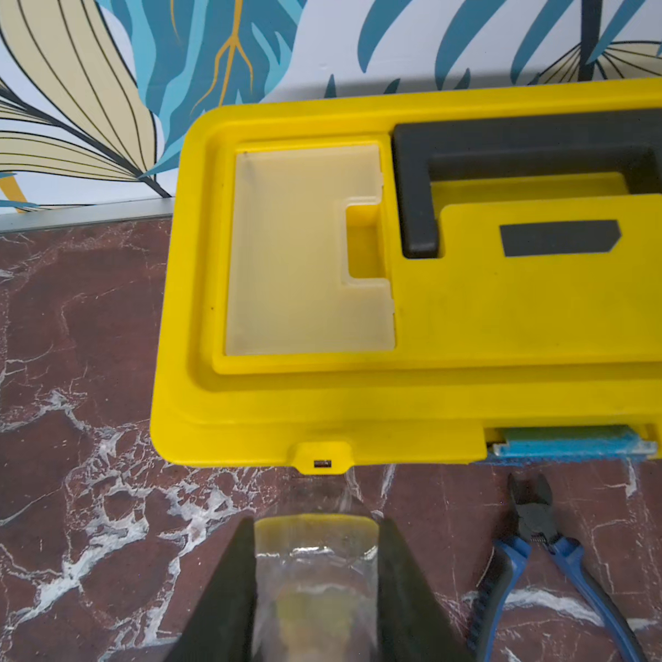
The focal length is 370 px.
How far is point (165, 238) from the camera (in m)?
0.38
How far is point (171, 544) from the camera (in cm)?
29.3
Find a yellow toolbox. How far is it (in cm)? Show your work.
Pixel: (453, 270)
Opposite edges: (499, 89), (505, 442)
Size in pixels = sqrt((505 - 499)^2 + (442 - 89)^2) = 353 px
Real size: about 15.3 cm
Depth = focal length * real size / size in pixels = 370 * 15.3 / 353 = 16.0 cm
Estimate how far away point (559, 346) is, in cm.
14.2
